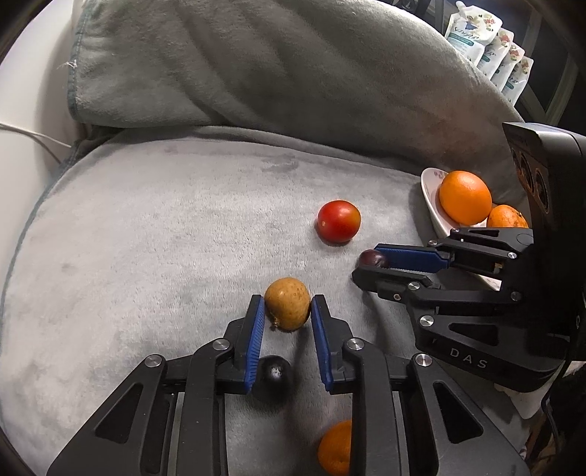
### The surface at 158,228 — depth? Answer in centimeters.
14.1 centimeters

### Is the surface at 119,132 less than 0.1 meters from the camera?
no

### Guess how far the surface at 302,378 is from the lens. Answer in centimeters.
10.7 centimeters

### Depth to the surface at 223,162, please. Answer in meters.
0.195 meters

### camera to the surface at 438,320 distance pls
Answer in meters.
0.084 meters

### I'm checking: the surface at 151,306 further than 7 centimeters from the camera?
yes

